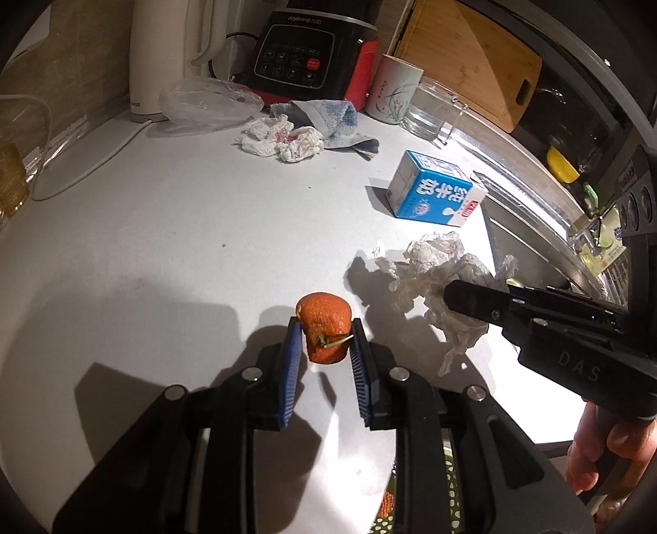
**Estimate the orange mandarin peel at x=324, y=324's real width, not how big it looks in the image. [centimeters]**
2.2

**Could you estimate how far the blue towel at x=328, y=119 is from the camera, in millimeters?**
300

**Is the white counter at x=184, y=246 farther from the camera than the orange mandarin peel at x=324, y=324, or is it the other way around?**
white counter

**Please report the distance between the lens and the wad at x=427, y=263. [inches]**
6.1

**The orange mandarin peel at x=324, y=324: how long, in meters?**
0.035

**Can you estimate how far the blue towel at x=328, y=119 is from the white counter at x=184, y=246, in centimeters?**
24.6

